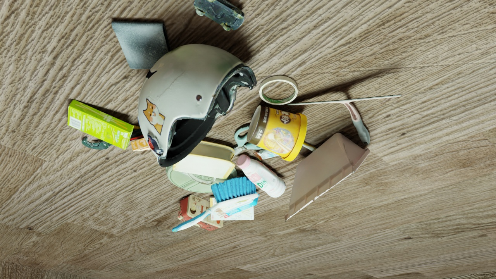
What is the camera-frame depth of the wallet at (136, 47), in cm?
70.2
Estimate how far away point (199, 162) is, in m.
0.987
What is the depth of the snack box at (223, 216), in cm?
128.0
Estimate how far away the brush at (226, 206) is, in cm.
105.2
